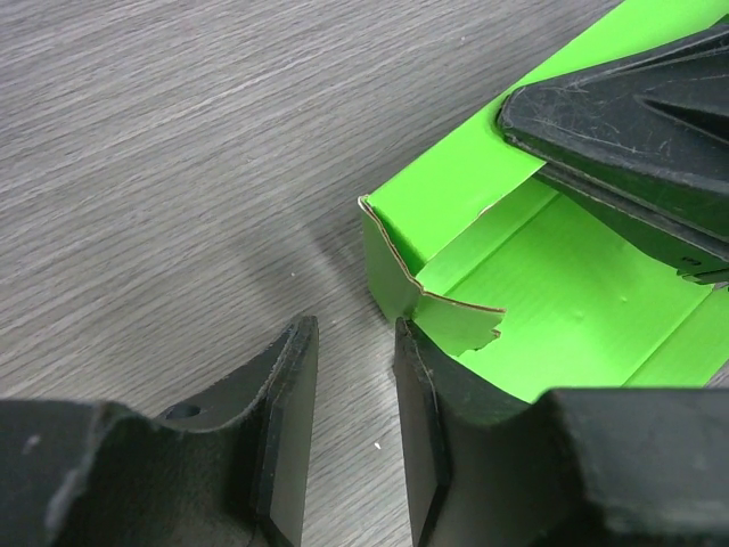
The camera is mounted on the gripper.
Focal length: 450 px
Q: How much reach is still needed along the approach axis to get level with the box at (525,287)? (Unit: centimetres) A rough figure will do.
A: 4
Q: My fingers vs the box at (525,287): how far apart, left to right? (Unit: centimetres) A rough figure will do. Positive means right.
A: 7
